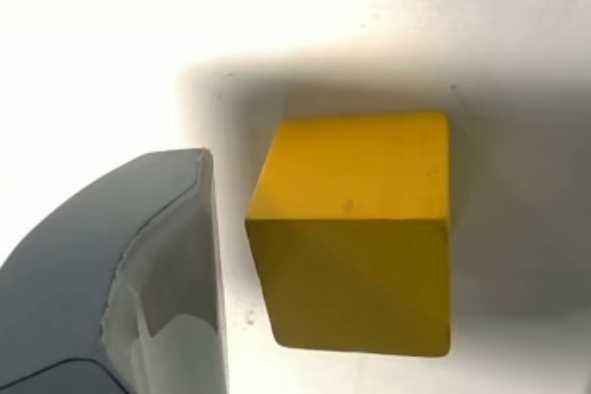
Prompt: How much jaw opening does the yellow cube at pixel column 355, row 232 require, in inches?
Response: 1.5

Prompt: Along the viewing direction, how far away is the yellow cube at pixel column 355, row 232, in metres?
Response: 0.119

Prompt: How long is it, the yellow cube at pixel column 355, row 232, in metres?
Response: 0.055

